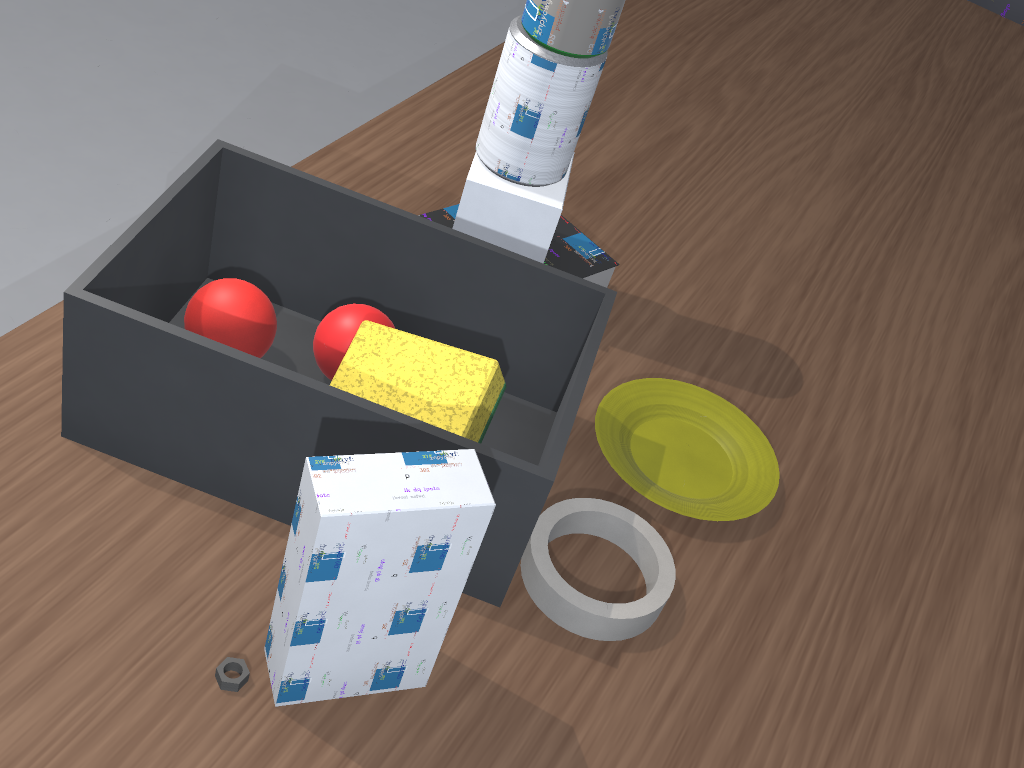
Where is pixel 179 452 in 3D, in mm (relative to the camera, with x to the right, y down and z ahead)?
(-207, 43, 726)

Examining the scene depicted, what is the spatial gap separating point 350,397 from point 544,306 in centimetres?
20.7

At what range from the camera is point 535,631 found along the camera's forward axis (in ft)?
2.403

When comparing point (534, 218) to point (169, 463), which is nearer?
point (169, 463)

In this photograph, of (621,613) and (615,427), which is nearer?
(621,613)

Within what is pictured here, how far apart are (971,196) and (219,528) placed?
100.1 centimetres

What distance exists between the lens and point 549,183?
893 mm

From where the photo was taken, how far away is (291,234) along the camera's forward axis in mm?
845

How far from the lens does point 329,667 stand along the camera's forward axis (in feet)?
2.082

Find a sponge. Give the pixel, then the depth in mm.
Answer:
(422, 379), 748 mm

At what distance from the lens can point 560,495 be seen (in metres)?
0.825

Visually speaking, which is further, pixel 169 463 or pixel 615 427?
pixel 615 427

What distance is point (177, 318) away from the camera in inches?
33.41

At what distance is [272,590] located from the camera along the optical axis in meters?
0.703

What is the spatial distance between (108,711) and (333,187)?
377mm

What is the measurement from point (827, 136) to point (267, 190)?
0.783 meters

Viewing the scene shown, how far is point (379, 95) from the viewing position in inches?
97.72

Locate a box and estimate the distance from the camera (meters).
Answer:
[373,571], 0.584 meters

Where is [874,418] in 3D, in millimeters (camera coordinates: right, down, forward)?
(307, 29, 990)
